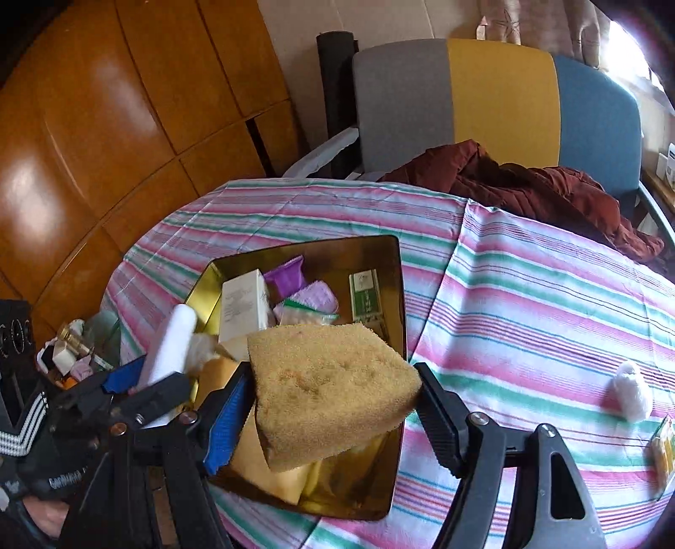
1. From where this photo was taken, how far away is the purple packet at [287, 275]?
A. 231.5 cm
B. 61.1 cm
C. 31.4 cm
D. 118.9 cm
C.
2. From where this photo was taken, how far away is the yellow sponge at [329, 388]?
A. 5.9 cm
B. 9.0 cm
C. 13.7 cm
B.
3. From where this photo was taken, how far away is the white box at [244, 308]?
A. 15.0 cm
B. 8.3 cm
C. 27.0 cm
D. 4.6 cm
C.
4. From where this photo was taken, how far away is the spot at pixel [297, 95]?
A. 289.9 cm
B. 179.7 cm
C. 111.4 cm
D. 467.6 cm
C.
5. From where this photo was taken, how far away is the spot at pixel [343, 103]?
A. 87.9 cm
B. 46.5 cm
A.
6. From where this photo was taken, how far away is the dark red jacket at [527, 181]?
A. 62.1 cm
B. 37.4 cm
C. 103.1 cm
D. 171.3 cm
B.
